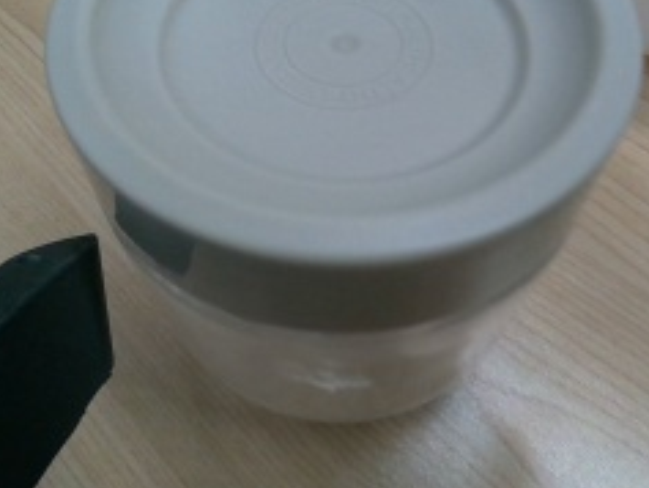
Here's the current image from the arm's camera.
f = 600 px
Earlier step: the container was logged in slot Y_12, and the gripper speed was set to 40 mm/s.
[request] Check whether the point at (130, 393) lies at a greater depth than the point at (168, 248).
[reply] yes
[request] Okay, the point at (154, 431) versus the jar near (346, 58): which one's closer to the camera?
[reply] the jar near (346, 58)
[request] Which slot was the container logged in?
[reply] The container was logged in slot Y_12.
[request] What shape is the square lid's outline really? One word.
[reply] Round
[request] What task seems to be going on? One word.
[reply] Grasping
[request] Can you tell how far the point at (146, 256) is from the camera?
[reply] roughly 7.5 cm
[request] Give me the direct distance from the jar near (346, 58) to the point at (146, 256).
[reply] roughly 3.8 cm
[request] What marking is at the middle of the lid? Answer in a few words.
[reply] Faint concentric embossed rings
